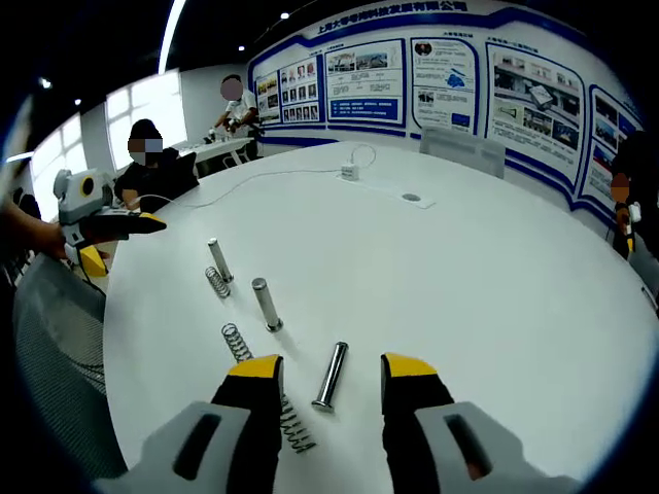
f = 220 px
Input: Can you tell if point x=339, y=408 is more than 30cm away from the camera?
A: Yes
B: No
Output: B
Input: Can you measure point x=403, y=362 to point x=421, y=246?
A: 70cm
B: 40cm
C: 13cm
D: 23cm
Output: D
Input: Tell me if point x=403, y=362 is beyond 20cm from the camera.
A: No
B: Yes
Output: A
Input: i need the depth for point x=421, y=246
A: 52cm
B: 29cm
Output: B
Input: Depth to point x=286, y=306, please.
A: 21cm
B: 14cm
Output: A
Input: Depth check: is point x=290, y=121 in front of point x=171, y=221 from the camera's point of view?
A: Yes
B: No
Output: B
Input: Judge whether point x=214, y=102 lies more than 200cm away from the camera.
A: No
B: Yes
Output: B
